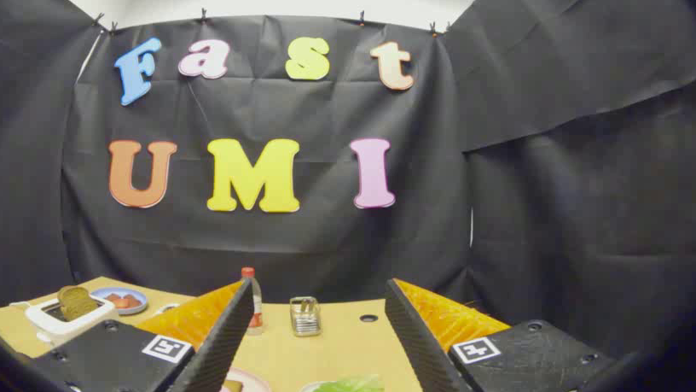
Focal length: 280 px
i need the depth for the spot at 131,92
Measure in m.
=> 0.853 m
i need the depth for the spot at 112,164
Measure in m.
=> 0.816 m
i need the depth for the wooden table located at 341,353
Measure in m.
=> 0.560 m
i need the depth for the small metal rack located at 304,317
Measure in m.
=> 0.652 m
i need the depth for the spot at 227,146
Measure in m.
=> 0.968 m
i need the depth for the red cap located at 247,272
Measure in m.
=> 0.618 m
